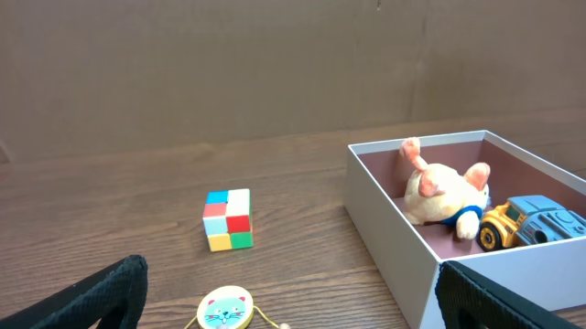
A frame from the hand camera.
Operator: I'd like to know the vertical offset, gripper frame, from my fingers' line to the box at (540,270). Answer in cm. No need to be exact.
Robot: 10 down
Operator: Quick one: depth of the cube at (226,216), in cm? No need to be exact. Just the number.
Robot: 31
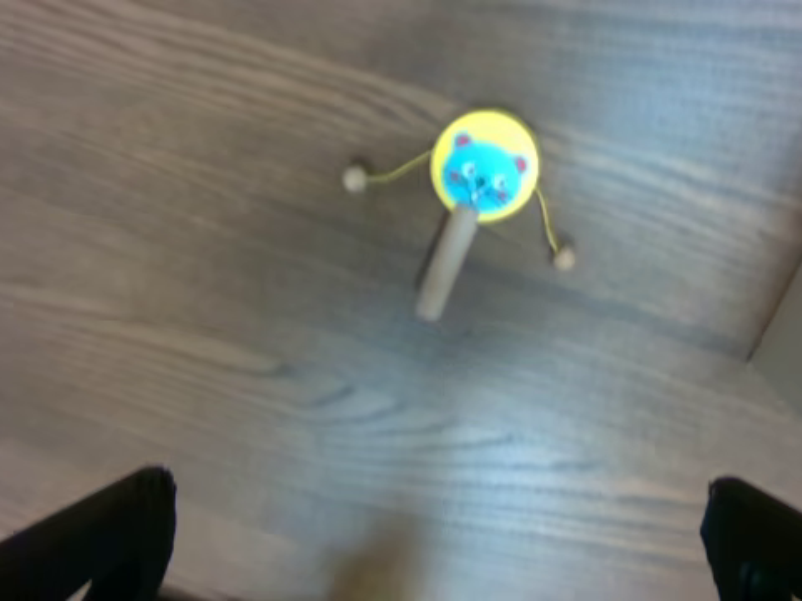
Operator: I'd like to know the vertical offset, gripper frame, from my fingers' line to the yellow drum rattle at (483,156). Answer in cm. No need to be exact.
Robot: 2 up
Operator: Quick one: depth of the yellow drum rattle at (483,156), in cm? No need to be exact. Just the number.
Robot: 25
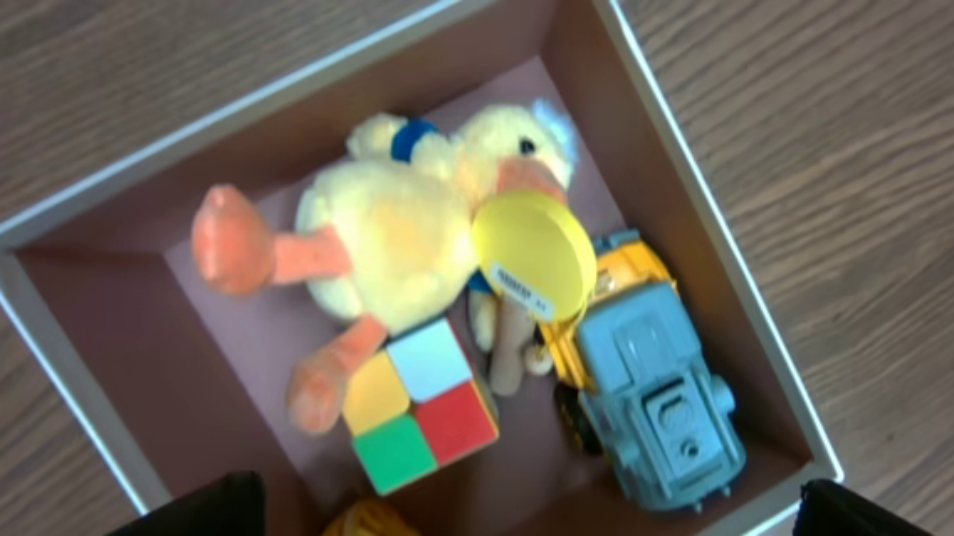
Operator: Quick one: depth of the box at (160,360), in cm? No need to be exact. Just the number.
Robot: 19
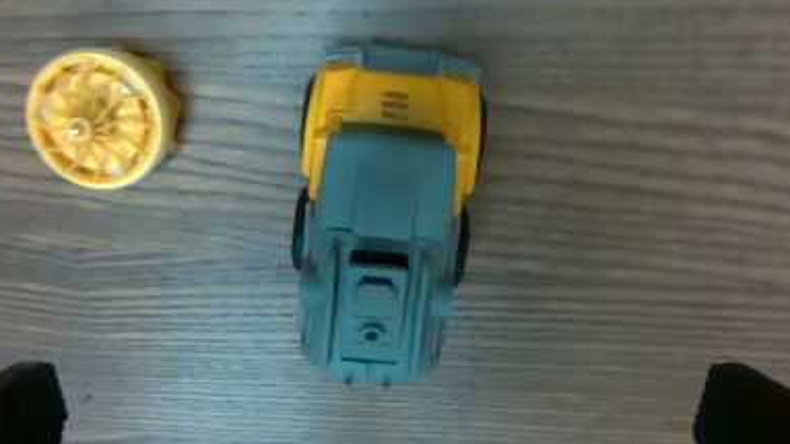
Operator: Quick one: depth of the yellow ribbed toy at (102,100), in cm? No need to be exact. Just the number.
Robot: 24
